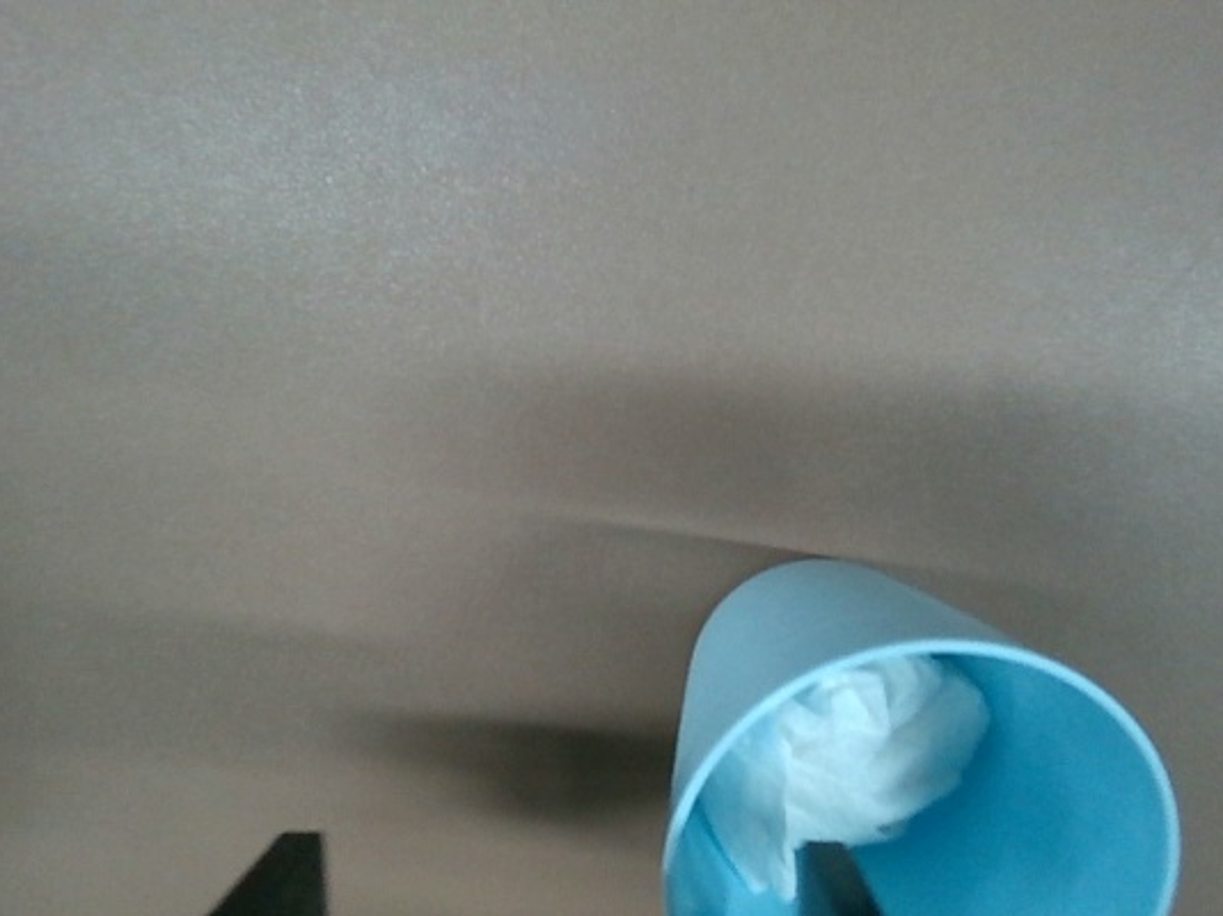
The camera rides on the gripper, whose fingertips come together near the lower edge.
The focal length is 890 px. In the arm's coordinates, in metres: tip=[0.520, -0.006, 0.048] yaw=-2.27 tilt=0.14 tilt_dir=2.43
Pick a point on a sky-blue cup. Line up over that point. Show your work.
Sky-blue cup: at (1036, 871)
Spot straight below the gripper: (576, 770)
Gap right in the image ≈ 0.085 m
Gap up in the image ≈ 0.006 m, ignoring height (the point only appears below the landing spot because of the viewpoint)
Image right, in the arm's axes = (cos(yaw), sin(yaw)) = (cos(-2.27), sin(-2.27)) = (-0.644, -0.765)
Image up, in the arm's axes = (-sin(yaw), cos(yaw)) = (0.765, -0.644)
Move = gap right × image right + gap up × image up = 0.085 × (-0.644, -0.765) + 0.006 × (0.765, -0.644) = (-0.050, -0.069) m
Target = tip + move = (0.520, -0.006) + (-0.050, -0.069) = (0.470, -0.075) m
Length of the move = √((-0.050)² + (-0.069)²) = 0.085 m
Lined up before the move (within 0.02 m)? 0.085 ≥ 0.02, so no
